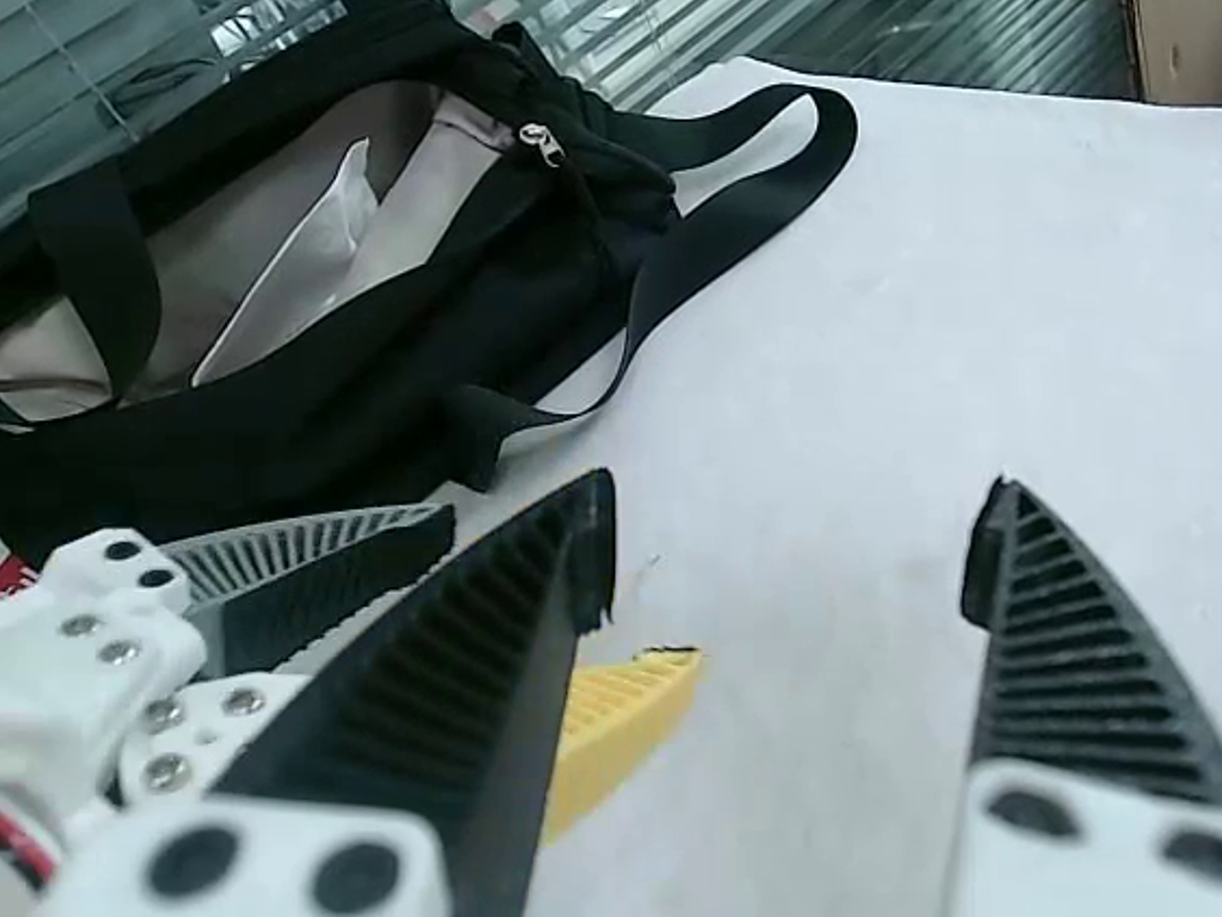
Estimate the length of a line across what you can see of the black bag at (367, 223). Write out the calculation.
Real size ≈ 22.4 cm
Edge pixels: (274, 59), (497, 451)
Size in pixels = √((497 - 274)² + (451 - 59)²) = 451 px
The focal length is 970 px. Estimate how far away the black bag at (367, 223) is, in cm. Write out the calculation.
Depth = focal length × real size / size in pixels = 970 × 22.4 / 451 = 48.2 cm
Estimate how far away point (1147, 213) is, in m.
0.457
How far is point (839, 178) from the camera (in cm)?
58.4
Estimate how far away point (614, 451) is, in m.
0.473
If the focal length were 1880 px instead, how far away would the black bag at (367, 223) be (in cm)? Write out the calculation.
Depth = focal length × real size / size in pixels = 1880 × 22.4 / 451 = 93.4 cm
